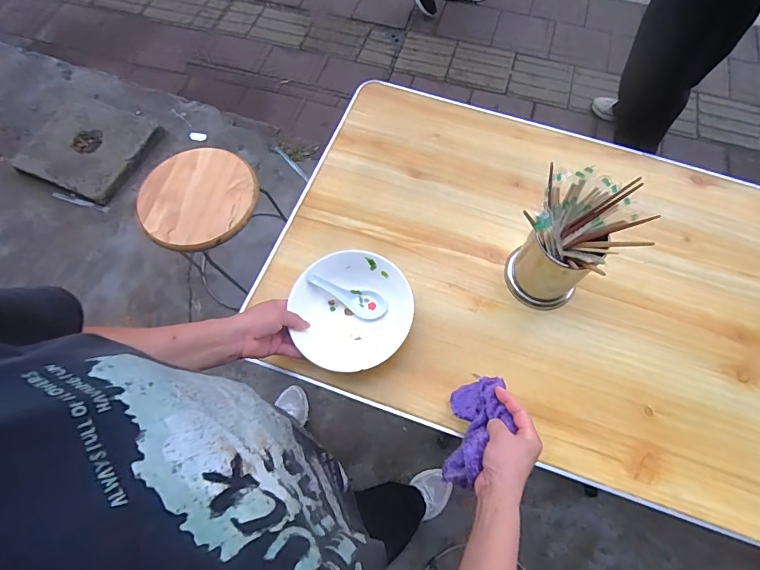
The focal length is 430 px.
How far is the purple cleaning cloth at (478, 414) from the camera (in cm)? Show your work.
Edge pixels: (483, 377), (471, 487)
True size ≈ 14.0 cm
Size in the image = √((483 - 471)² + (487 - 377)²) = 111 px
Depth = focal length × true size / size in the image = 430 × 14.0 / 111 = 54.2 cm
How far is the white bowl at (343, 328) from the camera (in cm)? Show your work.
Edge pixels: (287, 308), (414, 308)
True size ≈ 18.8 cm
Size in the image = 414 - 287 = 127 px
Depth = focal length × true size / size in the image = 430 × 18.8 / 127 = 63.7 cm
